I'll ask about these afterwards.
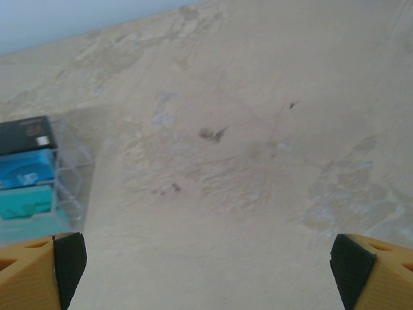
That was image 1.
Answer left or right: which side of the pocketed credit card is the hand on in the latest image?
right
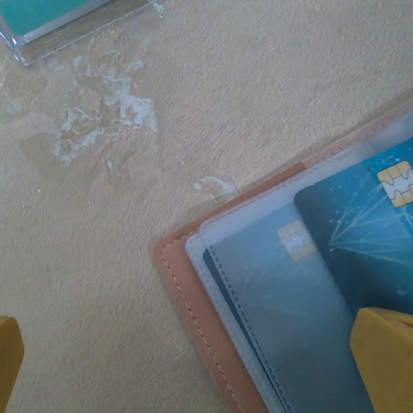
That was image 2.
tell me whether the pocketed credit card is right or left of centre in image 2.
right
